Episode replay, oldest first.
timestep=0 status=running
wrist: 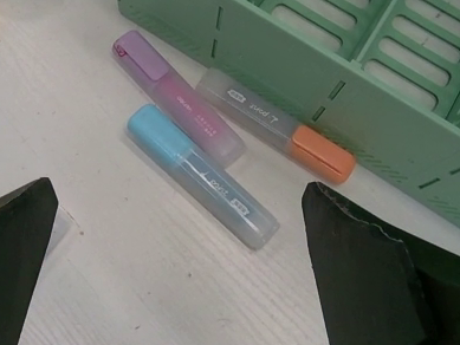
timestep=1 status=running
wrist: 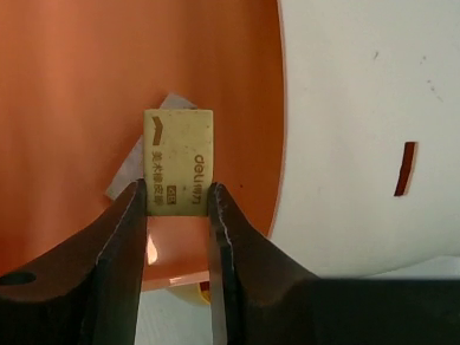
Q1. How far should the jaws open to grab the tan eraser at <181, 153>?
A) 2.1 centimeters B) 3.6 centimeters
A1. A

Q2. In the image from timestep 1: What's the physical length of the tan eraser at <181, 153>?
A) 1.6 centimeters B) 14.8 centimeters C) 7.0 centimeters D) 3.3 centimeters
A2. D

